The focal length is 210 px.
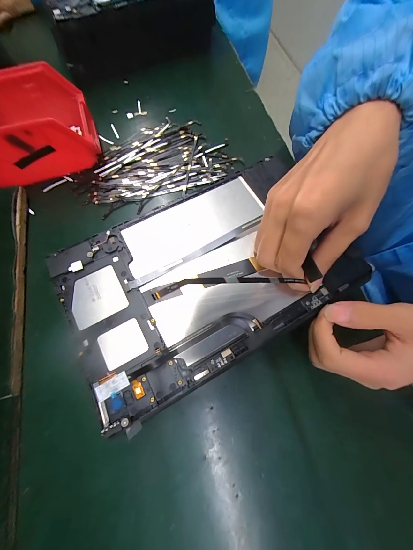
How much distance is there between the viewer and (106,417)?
5.48 inches

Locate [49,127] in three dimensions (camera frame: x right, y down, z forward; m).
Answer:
(-0.165, -0.156, 0.222)

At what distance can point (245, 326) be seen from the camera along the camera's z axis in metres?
0.163

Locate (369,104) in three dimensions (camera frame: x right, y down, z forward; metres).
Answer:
(0.104, -0.109, 0.134)

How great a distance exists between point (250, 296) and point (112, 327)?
0.112m

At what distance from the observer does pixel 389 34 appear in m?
0.124

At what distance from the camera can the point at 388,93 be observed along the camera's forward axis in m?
0.129

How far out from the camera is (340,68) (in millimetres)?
136

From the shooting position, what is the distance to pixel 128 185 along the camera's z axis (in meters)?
0.271

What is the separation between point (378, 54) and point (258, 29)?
0.650 metres

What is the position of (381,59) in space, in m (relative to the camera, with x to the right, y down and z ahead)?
(0.105, -0.129, 0.125)

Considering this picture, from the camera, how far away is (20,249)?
235mm

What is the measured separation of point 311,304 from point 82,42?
0.470 metres

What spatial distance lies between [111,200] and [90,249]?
112 millimetres

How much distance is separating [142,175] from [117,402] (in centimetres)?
25.7

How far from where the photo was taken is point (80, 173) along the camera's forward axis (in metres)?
0.280

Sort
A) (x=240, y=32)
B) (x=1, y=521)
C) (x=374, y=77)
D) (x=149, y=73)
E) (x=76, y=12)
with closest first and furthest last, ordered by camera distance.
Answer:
(x=374, y=77) → (x=1, y=521) → (x=76, y=12) → (x=149, y=73) → (x=240, y=32)

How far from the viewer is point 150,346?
0.514 ft

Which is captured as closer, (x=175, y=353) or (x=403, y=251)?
(x=175, y=353)

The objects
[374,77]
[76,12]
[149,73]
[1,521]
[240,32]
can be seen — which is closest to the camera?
[374,77]

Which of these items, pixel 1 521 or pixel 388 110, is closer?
pixel 388 110

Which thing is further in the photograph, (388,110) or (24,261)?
(24,261)

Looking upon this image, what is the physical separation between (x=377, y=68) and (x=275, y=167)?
9.1cm
